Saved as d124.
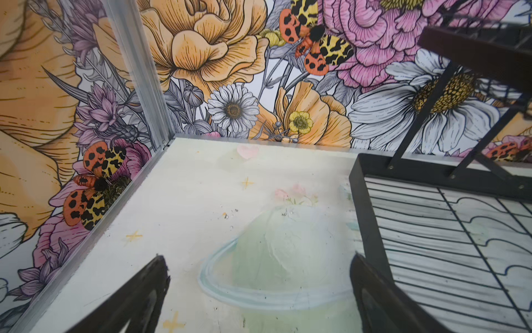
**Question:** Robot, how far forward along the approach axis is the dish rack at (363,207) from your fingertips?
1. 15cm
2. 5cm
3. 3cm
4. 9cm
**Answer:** 1.

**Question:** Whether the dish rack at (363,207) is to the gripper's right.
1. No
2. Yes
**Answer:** 2.

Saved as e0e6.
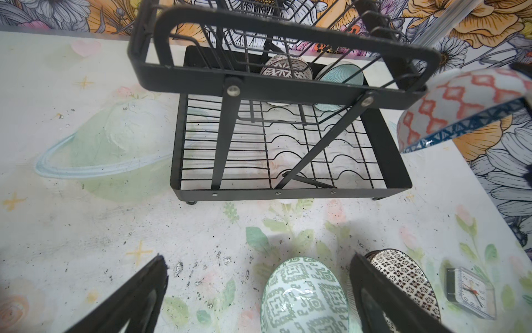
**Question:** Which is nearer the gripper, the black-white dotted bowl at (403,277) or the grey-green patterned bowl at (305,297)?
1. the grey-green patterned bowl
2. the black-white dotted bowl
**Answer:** 1.

